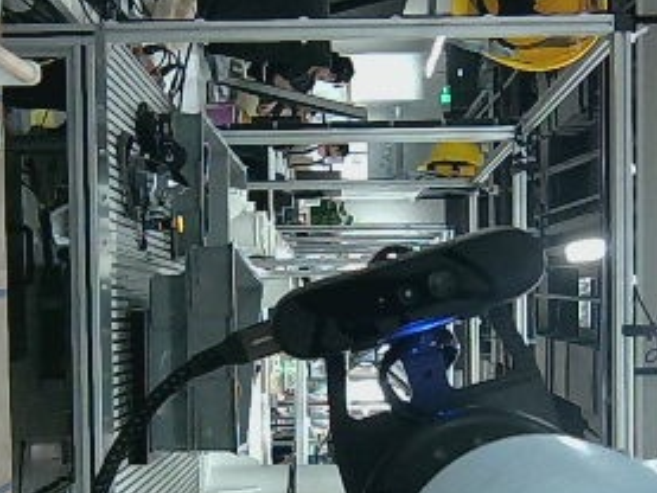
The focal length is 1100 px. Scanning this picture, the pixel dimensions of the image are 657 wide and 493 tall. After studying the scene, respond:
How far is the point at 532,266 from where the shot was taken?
34.9cm

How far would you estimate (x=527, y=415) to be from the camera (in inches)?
12.38

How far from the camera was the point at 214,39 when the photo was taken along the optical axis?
76.19 inches

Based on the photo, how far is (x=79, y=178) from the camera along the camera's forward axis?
74.49 inches

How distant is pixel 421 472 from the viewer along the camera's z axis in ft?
0.99

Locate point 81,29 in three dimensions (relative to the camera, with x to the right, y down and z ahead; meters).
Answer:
(-0.419, -0.366, 1.914)

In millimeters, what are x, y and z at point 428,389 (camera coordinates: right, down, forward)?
(30, 43, 327)

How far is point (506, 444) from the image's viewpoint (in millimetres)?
199

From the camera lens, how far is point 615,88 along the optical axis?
207.7cm

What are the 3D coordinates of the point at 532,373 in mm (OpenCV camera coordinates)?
(62, 38, 330)

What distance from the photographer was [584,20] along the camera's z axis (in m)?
1.91

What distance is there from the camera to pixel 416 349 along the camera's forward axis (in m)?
0.34
